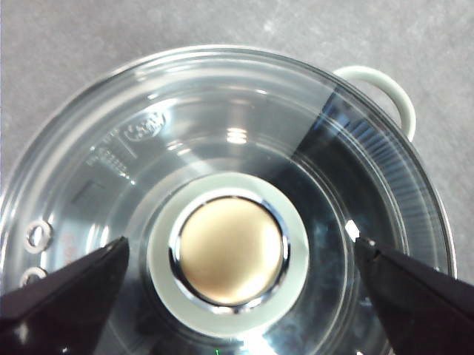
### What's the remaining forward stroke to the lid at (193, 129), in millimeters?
About 115 mm along the axis.

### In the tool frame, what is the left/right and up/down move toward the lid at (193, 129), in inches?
Shift 1.3 in left and 0.8 in up.

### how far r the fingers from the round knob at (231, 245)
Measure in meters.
About 0.006 m straight-line.

